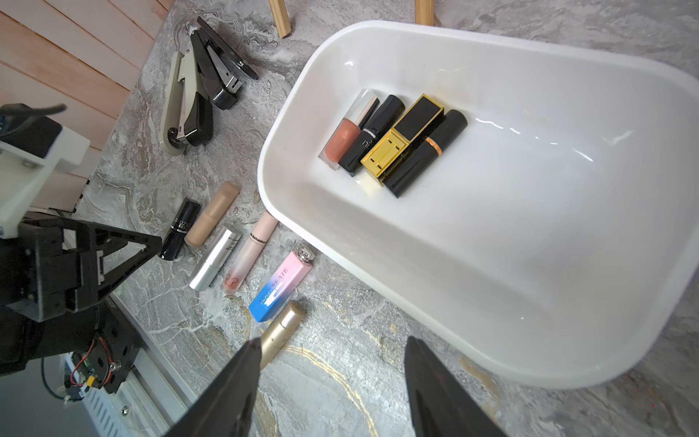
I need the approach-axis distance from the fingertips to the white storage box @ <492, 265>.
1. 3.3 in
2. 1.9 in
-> 1
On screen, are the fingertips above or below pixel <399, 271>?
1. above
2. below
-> 2
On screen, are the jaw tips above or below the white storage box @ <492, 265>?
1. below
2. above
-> 1
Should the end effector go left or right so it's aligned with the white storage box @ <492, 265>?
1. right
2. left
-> 1
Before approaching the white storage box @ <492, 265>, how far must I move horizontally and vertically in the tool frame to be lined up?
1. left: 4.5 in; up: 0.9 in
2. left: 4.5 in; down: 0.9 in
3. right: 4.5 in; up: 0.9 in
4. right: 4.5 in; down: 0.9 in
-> 4
